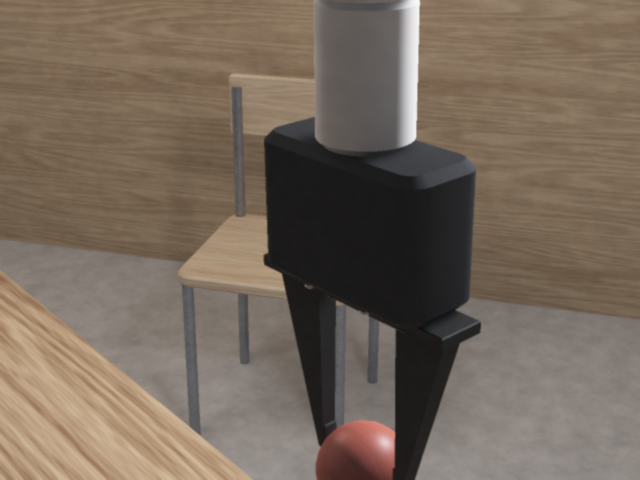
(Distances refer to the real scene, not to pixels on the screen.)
The direct distance between the spot at pixel [253, 219] and the spot at pixel [387, 478] works out to 7.6 feet.
As far as I can tell, the spot at pixel [253, 219] is 9.1 feet from the camera.
The distance from the spot at pixel [62, 116] to the spot at pixel [607, 131] is 5.9 feet.
In this image, the depth of the spot at pixel [208, 437] is roughly 8.7 feet.
The front-to-back separation from the spot at pixel [413, 431] back to the spot at pixel [607, 131] is 8.5 feet.
Looking at the spot at pixel [128, 446] and the spot at pixel [62, 116], what sits nearer the lens is the spot at pixel [128, 446].
